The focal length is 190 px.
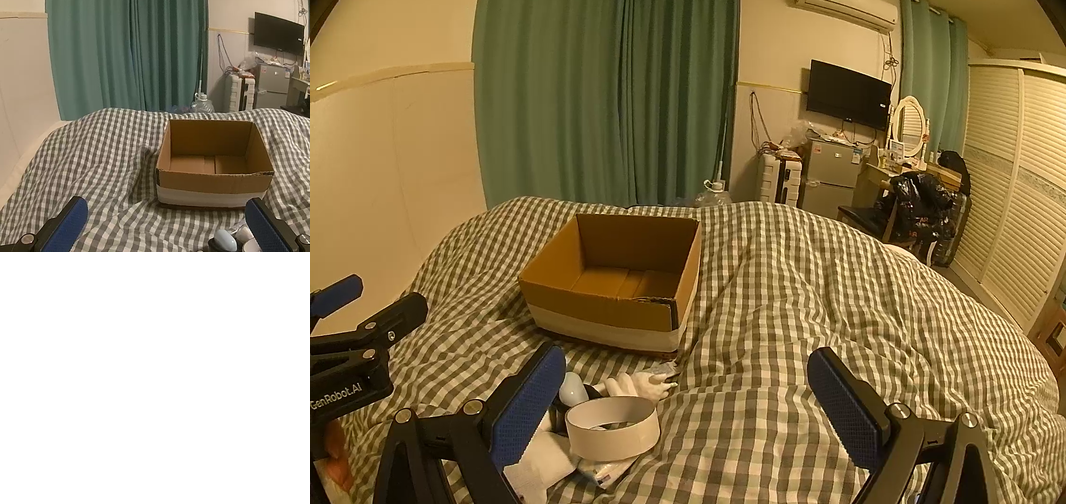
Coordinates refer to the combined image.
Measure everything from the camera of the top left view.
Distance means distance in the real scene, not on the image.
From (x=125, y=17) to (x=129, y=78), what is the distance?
759mm

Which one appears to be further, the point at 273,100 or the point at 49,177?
the point at 273,100

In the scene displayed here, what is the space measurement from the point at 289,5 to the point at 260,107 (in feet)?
4.973

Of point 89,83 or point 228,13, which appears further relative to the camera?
point 228,13

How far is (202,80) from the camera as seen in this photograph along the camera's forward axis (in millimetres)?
2337

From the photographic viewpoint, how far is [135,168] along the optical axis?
43.6 cm

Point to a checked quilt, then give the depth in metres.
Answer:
(111, 242), 0.224 metres

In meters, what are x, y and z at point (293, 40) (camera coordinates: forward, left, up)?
(1.780, -1.702, 1.142)

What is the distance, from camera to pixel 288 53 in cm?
189.4

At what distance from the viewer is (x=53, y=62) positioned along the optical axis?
2.803 ft

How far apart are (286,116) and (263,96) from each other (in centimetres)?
154.8

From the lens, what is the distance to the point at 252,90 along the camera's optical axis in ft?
5.933

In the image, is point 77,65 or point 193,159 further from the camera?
point 77,65

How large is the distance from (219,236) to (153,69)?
229.3cm

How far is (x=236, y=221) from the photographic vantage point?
31.7 centimetres

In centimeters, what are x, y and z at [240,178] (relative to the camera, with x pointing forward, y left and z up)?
(29.4, -14.6, -8.8)

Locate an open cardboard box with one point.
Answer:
(214,177)

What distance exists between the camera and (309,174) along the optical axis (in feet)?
1.045

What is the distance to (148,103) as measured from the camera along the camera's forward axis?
8.386 feet
